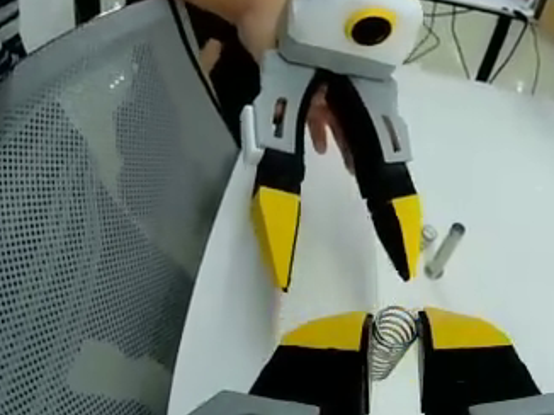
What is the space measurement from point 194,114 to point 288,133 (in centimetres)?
16.2

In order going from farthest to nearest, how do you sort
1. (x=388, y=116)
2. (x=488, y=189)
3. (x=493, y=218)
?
(x=488, y=189) > (x=493, y=218) > (x=388, y=116)

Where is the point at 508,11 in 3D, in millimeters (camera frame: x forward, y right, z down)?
(455, 382, -337)

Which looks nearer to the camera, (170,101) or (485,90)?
(170,101)

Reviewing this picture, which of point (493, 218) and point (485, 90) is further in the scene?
point (485, 90)

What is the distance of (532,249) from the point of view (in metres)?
0.290

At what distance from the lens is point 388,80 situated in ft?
0.706

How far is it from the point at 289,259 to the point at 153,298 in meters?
0.144

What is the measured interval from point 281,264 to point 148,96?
0.183 meters

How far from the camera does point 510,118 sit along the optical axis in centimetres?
46.9

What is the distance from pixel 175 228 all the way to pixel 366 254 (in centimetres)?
16.0

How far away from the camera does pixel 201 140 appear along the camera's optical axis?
1.088 feet

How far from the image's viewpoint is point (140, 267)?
25.6cm

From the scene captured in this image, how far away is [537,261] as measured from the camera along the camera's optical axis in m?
0.280

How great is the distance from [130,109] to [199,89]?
0.092m

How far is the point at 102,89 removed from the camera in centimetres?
22.8

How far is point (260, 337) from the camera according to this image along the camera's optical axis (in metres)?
0.242

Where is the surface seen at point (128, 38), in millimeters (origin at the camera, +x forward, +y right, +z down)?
(241, -123, -120)

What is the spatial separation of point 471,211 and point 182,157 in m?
0.284

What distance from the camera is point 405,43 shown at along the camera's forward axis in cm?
17.7

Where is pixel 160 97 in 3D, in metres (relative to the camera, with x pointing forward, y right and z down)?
(0.280, -0.101, -0.085)

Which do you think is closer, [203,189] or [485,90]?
[203,189]

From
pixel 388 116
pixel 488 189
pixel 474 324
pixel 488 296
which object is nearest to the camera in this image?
pixel 474 324
